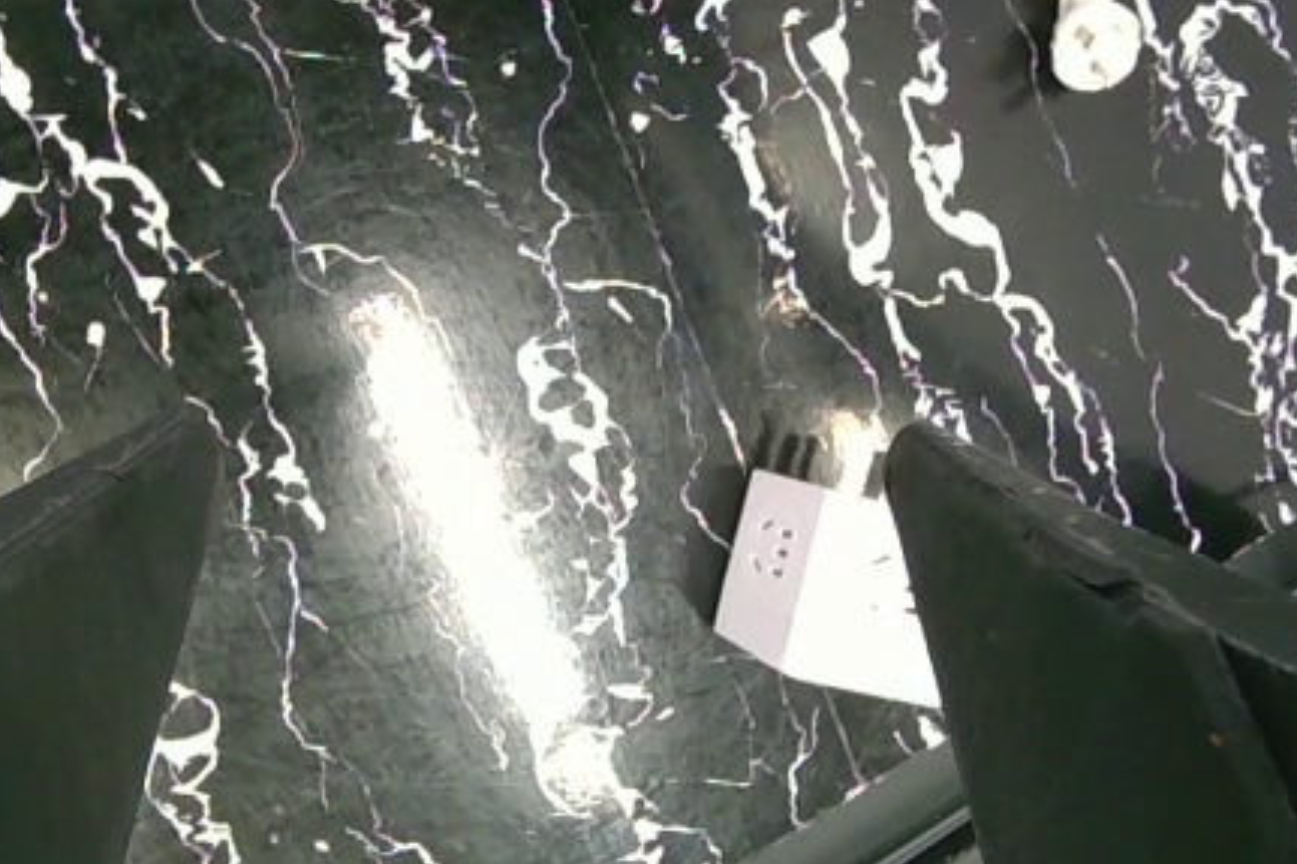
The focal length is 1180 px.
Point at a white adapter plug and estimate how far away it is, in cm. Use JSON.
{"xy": [817, 603], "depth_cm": 36.0}
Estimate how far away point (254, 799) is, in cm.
36.4
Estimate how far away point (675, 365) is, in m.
0.408
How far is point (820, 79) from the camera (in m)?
0.426
